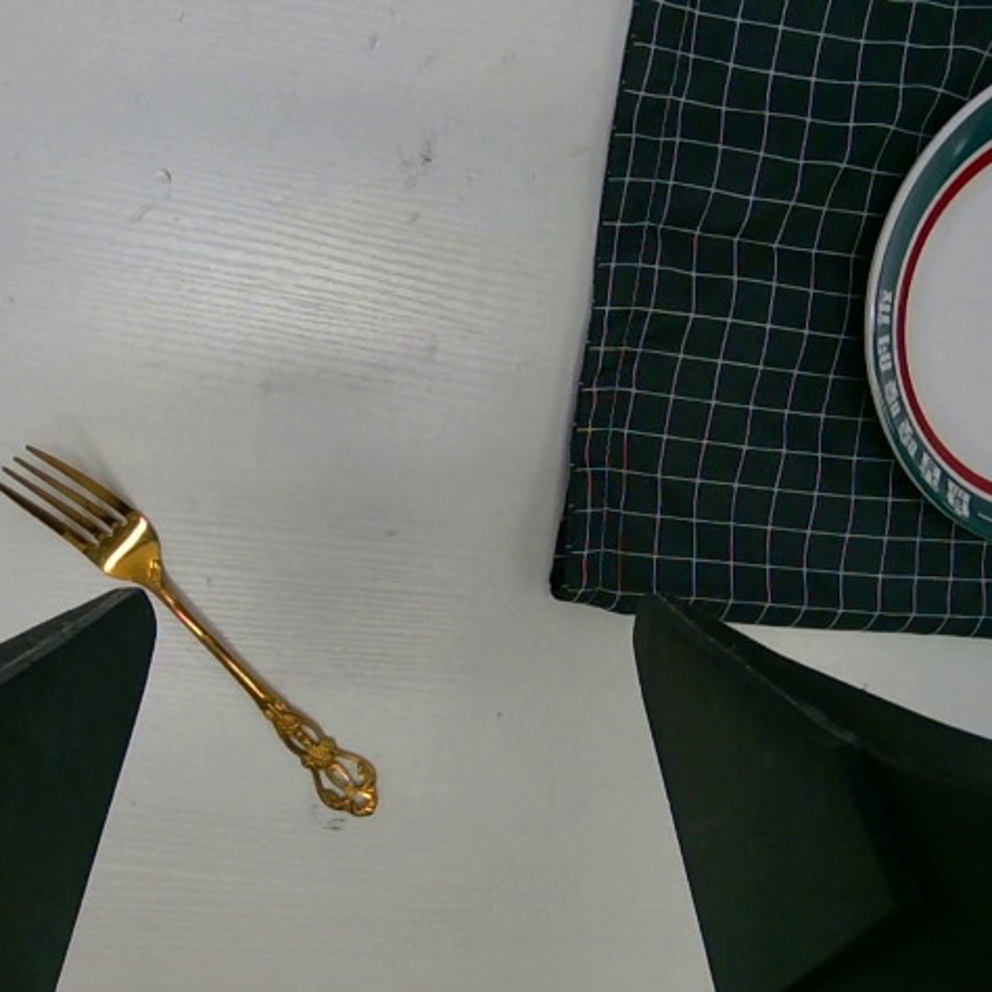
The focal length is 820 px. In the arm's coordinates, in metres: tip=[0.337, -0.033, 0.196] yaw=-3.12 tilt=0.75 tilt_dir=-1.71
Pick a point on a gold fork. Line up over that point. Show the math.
Gold fork: pixel (105, 527)
Where the gripper would land: (343, 493)
Offset right in the picture ≈ -0.092 m
Offset up in the picture ≈ -0.013 m
Picture right, in the arm's axes = (cos(yaw), sin(yaw)) = (cos(-3.12), sin(-3.12)) = (-1.000, -0.022)
Picture up, in the arm's axes = (-sin(yaw), cos(yaw)) = (0.022, -1.000)
Move = offset right × picture right + offset up × picture up = -0.092 × (-1.000, -0.022) + (-0.013) × (0.022, -1.000) = (0.092, 0.015) m
Goal = tip + move = (0.337, -0.033) + (0.092, 0.015) = (0.429, -0.018) m
Length of the move = √(0.092² + 0.015²) = 0.093 m
Lined up before the move (within 0.02 m)? 0.093 ≥ 0.02, so no
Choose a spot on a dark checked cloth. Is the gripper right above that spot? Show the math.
Dark checked cloth: pixel (736, 485)
Where the gripper would land: (343, 493)
Offset right in the picture ≈ 0.161 m
Offset up in the picture ≈ 0.003 m
Picture right, in the arm's axes = (cos(yaw), sin(yaw)) = (cos(-3.12), sin(-3.12)) = (-1.000, -0.022)
Picture up, in the arm's axes = (-sin(yaw), cos(yaw)) = (0.022, -1.000)
Move = offset right × picture right + offset up × picture up = 0.161 × (-1.000, -0.022) + 0.003 × (0.022, -1.000) = (-0.161, -0.007) m
Goal = tip + move = (0.337, -0.033) + (-0.161, -0.007) = (0.176, -0.040) m
Length of the move = √((-0.161)² + (-0.007)²) = 0.161 m
Lined up (within 0.02 m)? 0.161 ≥ 0.02, so no
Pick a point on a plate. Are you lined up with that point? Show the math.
Plate: pixel (982, 312)
Where the gripper would land: (343, 493)
Offset right in the picture ≈ 0.261 m
Offset up in the picture ≈ 0.074 m
Picture right, in the arm's axes = (cos(yaw), sin(yaw)) = (cos(-3.12), sin(-3.12)) = (-1.000, -0.022)
Picture up, in the arm's axes = (-sin(yaw), cos(yaw)) = (0.022, -1.000)
Move = offset right × picture right + offset up × picture up = 0.261 × (-1.000, -0.022) + 0.074 × (0.022, -1.000) = (-0.259, -0.080) m
Goal = tip + move = (0.337, -0.033) + (-0.259, -0.080) = (0.078, -0.113) m
Length of the move = √((-0.259)² + (-0.080)²) = 0.271 m
Lined up (within 0.02 m)? 0.271 ≥ 0.02, so no
